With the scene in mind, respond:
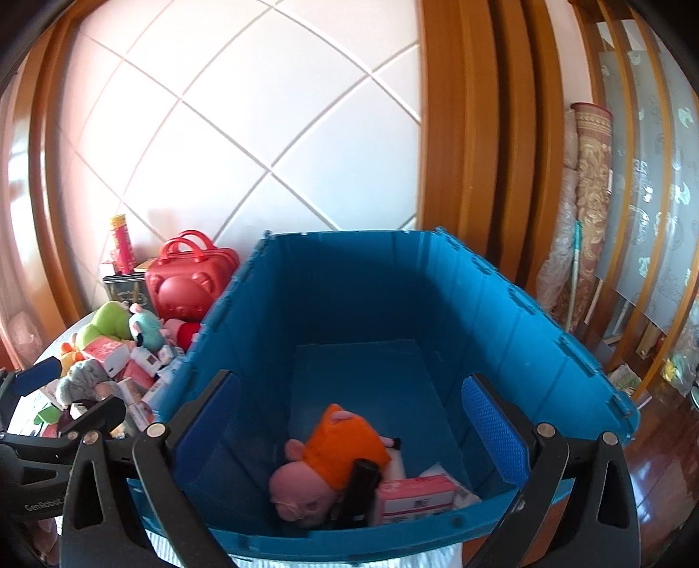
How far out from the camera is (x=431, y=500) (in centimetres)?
25.2

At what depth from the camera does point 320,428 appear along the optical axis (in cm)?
32.3

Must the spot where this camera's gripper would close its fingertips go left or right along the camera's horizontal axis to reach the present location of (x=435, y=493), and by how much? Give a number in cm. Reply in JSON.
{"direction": "right", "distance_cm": 10.9}

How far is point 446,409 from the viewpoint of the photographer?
46.0 cm

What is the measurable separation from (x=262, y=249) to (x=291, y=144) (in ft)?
1.286

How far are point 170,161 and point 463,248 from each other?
33.22 inches

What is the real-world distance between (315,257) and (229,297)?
0.973ft

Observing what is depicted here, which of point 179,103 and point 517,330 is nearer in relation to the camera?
point 517,330

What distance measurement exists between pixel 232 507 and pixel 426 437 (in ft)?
1.154

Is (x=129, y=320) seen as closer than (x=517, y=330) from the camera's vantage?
No

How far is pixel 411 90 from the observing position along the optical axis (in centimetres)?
57.7

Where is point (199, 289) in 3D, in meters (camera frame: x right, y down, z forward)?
(-0.348, -0.015, 0.571)

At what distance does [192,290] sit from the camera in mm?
569

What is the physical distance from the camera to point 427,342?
591 millimetres

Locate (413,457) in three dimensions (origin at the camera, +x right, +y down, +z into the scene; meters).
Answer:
(0.112, 0.272, 0.387)

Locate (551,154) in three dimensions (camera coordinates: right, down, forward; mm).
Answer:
(595, -410, 528)

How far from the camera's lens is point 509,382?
0.297 meters

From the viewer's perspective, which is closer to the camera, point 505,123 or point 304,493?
point 304,493

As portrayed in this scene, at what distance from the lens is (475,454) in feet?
1.120

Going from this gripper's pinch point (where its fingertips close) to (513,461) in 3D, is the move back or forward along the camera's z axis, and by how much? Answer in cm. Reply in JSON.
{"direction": "back", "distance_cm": 6.8}

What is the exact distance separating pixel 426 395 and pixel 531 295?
56.6 centimetres

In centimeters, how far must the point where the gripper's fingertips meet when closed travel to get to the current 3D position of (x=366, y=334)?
54.0

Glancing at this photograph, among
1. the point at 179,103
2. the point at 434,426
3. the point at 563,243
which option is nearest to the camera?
the point at 434,426

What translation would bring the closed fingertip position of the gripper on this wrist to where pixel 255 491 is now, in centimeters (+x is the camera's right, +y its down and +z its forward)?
(-10.8, 19.3, 11.2)

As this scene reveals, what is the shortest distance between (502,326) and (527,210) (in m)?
0.519

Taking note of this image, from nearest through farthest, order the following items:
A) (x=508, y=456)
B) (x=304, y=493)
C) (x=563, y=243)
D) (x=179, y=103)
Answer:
(x=508, y=456), (x=304, y=493), (x=179, y=103), (x=563, y=243)

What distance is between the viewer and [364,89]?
1.894 ft
